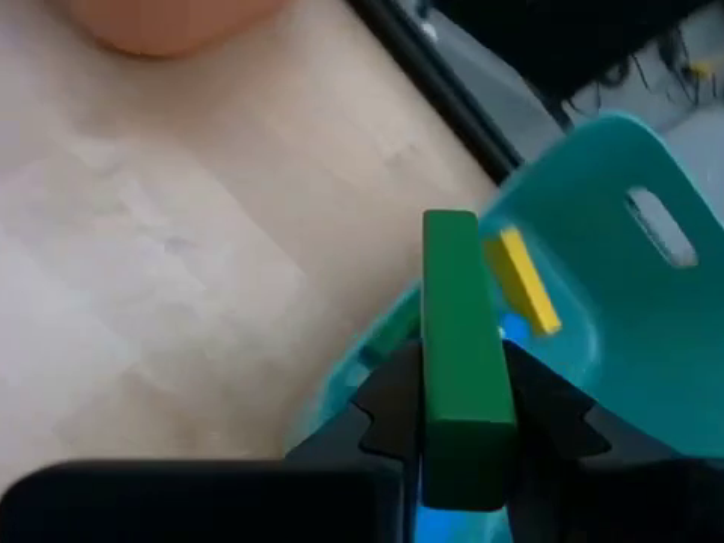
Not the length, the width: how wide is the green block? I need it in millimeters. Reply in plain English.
I'd estimate 14 mm.
